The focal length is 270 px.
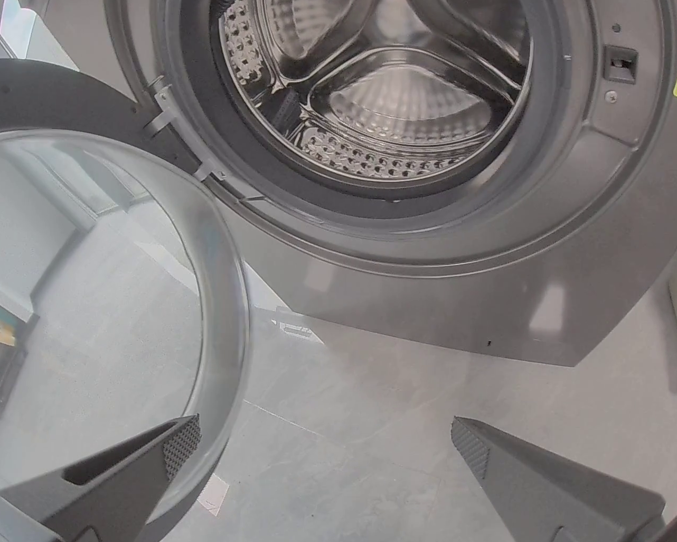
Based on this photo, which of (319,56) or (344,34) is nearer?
(344,34)

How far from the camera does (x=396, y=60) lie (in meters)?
0.382

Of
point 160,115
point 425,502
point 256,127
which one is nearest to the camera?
point 160,115

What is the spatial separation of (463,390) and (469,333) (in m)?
0.118

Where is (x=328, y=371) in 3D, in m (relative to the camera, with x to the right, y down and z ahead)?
(-0.019, 0.211, 0.559)

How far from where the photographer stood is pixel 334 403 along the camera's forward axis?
20.13 inches

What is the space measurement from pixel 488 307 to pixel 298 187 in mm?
283

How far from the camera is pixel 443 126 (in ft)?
1.428

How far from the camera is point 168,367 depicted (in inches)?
28.77

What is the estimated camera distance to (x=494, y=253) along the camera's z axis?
0.258 metres

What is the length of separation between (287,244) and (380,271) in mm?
137

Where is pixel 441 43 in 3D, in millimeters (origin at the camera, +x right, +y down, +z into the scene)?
(157, -337, 329)

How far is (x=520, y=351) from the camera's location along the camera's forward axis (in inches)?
15.50

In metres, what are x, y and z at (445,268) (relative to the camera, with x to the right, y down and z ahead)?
(0.122, -0.003, 0.306)

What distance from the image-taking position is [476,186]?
213mm

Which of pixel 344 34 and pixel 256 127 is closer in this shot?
pixel 256 127

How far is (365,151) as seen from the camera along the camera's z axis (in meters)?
0.501

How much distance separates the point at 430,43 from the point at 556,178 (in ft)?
1.044

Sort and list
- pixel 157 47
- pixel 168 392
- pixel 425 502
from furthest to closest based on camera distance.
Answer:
pixel 168 392
pixel 425 502
pixel 157 47

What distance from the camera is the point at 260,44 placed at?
0.413 metres

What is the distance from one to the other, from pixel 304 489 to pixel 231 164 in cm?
54.7

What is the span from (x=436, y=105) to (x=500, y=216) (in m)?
0.308
